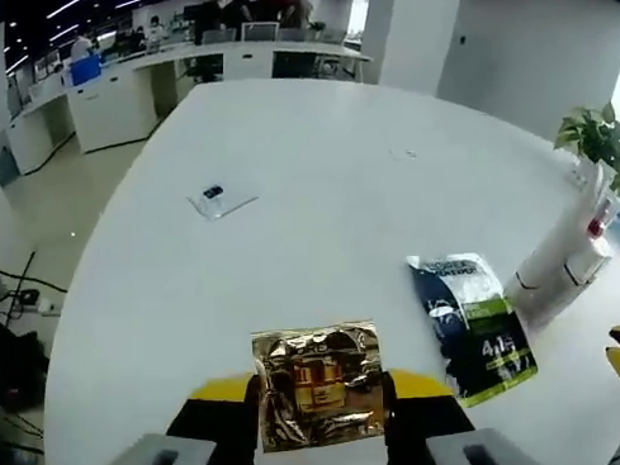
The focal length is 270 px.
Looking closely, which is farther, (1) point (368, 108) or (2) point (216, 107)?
(1) point (368, 108)

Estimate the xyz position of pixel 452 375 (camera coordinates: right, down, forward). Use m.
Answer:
(0.117, 0.116, 0.174)

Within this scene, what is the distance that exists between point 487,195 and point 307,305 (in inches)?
14.79

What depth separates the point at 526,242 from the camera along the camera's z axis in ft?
1.02

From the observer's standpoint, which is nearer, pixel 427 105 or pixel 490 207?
pixel 490 207

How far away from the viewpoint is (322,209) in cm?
31.1

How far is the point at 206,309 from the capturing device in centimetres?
20.8

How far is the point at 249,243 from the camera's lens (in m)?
0.27

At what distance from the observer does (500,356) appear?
0.600 feet

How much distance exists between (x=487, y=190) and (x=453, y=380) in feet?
1.19

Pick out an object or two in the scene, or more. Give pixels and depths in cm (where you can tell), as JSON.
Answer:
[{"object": "white table", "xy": [304, 185], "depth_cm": 34.4}, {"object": "gold foil sachet", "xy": [317, 384], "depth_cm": 10.3}, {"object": "small white card", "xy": [211, 199], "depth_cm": 31.1}, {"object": "potted plant", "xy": [594, 133]}]

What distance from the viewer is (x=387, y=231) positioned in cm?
29.4

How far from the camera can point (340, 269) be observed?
0.824 feet

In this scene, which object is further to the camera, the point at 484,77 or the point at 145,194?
the point at 484,77

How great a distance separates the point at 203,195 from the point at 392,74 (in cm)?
263.1

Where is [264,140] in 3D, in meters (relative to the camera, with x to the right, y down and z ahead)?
(-0.078, -0.159, 0.436)

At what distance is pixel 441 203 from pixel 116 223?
439mm

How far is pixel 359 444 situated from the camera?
5.48 inches
